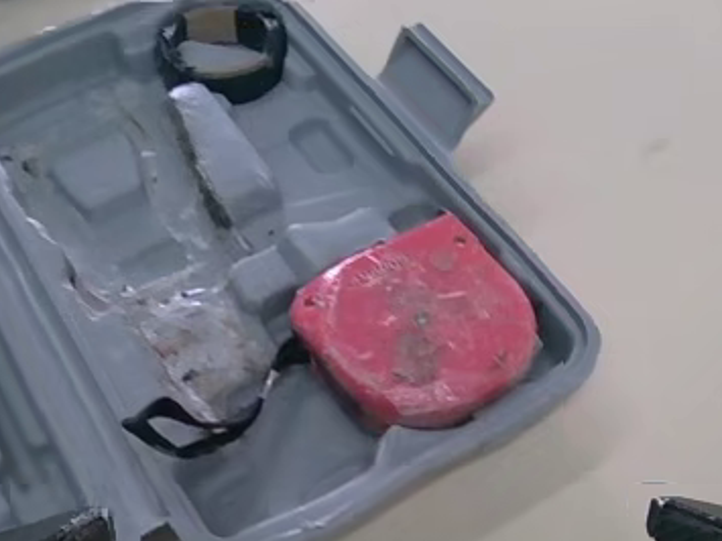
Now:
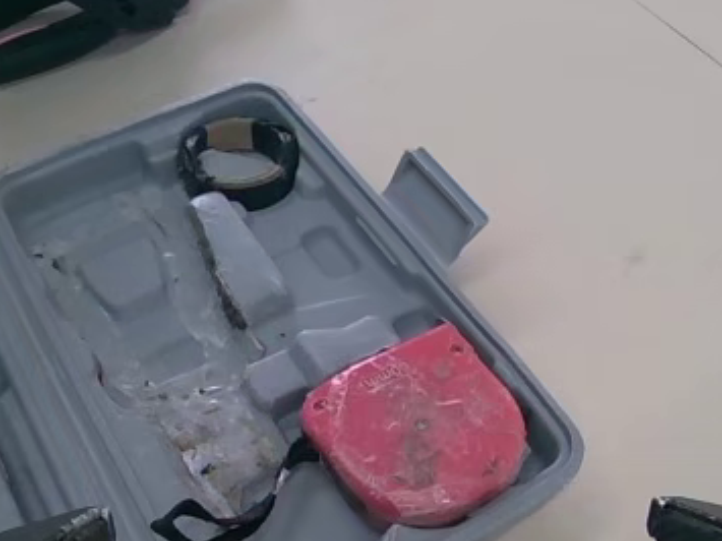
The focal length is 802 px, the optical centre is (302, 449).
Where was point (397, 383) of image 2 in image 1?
[395, 276]
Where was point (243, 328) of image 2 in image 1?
[227, 226]
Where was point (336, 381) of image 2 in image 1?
[328, 275]
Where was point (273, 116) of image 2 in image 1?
[259, 3]
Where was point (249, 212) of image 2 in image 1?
[233, 105]
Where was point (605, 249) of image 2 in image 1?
[621, 139]
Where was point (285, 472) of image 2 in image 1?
[274, 374]
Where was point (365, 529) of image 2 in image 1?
[361, 434]
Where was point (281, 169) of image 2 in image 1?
[268, 58]
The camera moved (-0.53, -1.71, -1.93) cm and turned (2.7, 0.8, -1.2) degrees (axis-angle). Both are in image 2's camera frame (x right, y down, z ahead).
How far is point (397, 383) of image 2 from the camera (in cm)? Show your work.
In image 1: (395, 276)
Lens distortion: small
Corrected for the turn = (395, 276) rotated by (-2.7, -0.8, 1.2) degrees = (386, 317)
Disparity in y = 317 - 383 = -66 px
Pixels from centre = 317 - 449 = -132 px
Depth = (focal length * move down - pixels from centre * move ahead) / disparity = (802 * (-1.71) - (-132) * (-1.93)) / (-66) = (-1371.42 - 254.76) / (-66) = -1626.18 / (-66) = 24.6 cm
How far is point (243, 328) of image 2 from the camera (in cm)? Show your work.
In image 1: (227, 226)
Lens distortion: small
Corrected for the turn = (227, 226) rotated by (-2.7, -0.8, 1.2) degrees = (221, 264)
Disparity in y = 264 - 328 = -64 px
Pixels from centre = 264 - 449 = -185 px
Depth = (focal length * move down - pixels from centre * move ahead) / disparity = (802 * (-1.71) - (-185) * (-1.93)) / (-64) = (-1371.42 - 357.05) / (-64) = -1728.47 / (-64) = 27.0 cm
